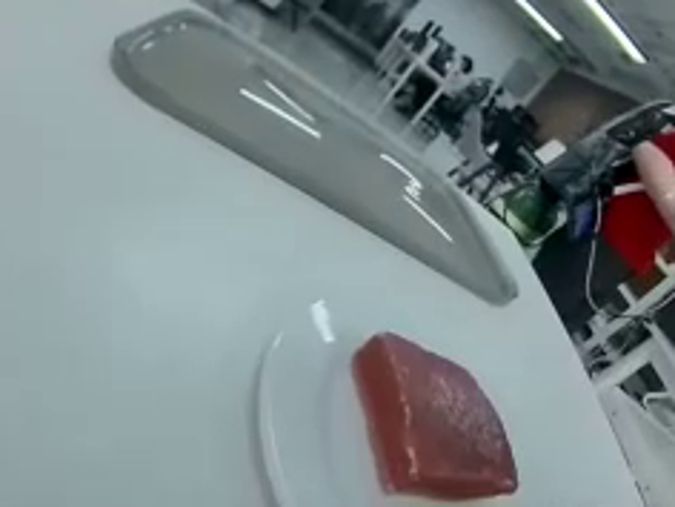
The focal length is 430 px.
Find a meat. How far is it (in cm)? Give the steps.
Pixel: (433, 422)
Edges: (414, 342), (454, 500)
Size in pixels = sqrt((454 - 414)**2 + (500 - 342)**2) = 163 px
Real size ~ 6.2 cm
Distance = focal length * real size / size in pixels = 430 * 6.2 / 163 = 16.4 cm
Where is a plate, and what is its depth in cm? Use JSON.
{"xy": [293, 405], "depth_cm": 13.8}
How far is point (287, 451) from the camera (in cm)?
12.4
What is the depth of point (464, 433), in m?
0.16
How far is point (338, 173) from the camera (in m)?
0.31
